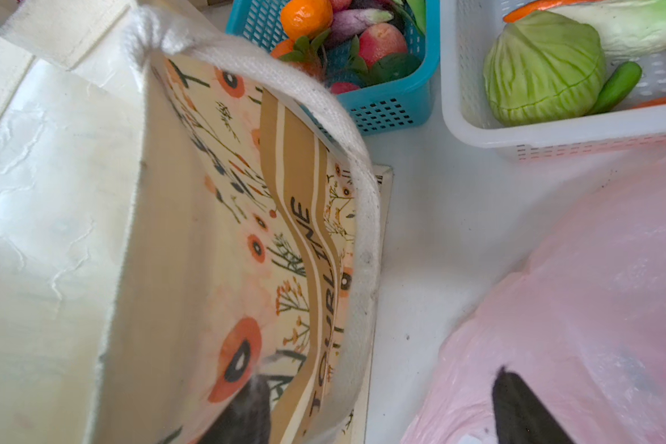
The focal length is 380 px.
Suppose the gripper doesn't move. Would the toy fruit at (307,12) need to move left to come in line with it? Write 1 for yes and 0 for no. 0
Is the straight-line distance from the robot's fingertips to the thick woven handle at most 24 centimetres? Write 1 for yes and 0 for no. 1
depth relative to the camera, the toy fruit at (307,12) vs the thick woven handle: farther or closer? Farther
